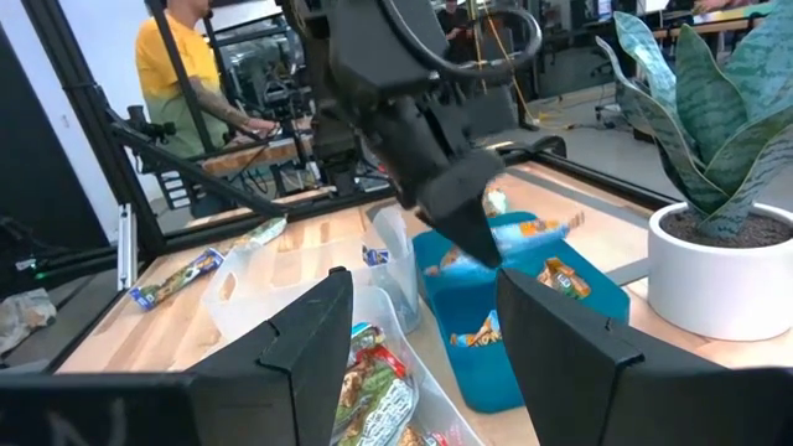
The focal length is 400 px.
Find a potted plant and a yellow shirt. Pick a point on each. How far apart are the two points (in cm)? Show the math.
Potted plant: at (714, 112), depth ~ 26.7 cm
Yellow shirt: at (166, 104), depth ~ 184.1 cm
Offset in the image plane ~ 134.8 cm
Depth offset = 184.1 - 26.7 = 157.4 cm
Total distance = sqrt(offset in the image plane**2 + depth offset**2) = sqrt(134.8**2 + 157.4**2) = 207.2 cm
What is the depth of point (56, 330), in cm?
252.5
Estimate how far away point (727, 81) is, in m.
0.26
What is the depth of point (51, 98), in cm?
307.0
